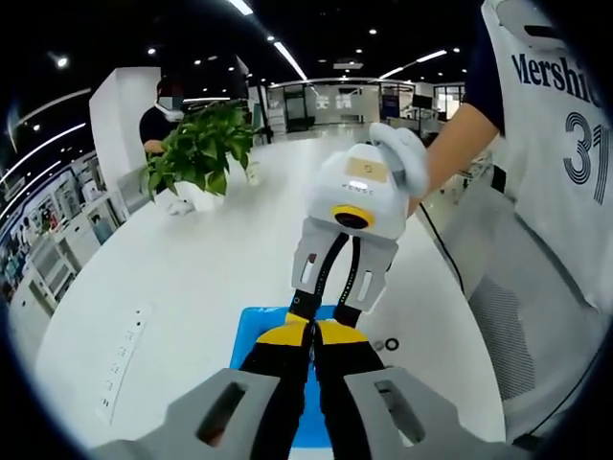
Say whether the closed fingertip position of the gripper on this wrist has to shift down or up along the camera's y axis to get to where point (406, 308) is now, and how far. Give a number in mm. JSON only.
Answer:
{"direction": "down", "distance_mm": 58}

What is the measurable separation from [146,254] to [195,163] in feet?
0.991

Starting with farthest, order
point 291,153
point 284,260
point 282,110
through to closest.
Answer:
point 282,110 → point 291,153 → point 284,260

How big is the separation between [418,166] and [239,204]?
0.595 meters

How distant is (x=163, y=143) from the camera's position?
515 mm

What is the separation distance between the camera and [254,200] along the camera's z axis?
0.637 meters

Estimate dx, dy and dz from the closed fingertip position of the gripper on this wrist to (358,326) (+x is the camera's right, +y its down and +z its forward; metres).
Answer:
(0.065, 0.075, 0.140)

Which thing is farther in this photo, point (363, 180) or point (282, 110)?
point (282, 110)

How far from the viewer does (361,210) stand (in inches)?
4.69

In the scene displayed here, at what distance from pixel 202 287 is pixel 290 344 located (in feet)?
1.074

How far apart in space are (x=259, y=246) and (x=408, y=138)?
0.374m

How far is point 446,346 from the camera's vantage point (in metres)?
0.196

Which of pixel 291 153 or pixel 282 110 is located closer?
pixel 291 153

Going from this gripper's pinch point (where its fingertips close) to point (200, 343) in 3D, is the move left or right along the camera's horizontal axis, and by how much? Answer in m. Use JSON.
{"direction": "left", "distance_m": 0.169}

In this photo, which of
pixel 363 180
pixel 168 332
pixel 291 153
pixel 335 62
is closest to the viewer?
pixel 363 180

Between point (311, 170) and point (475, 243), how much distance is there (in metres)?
0.702

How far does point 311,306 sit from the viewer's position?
16.4 centimetres

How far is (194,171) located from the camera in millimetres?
465

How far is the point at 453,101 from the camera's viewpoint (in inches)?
149.96

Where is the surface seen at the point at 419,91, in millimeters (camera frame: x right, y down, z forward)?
(3289, -4200, 4337)

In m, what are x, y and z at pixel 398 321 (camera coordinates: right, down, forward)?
(0.128, 0.130, 0.249)

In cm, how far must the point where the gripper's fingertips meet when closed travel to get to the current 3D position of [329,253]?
7.3

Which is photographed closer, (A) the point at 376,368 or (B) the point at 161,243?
(A) the point at 376,368

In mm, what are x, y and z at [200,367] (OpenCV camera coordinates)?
(-154, 193, 206)

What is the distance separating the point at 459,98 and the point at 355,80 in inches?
124.84

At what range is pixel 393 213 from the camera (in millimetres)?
120

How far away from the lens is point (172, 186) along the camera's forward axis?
507mm
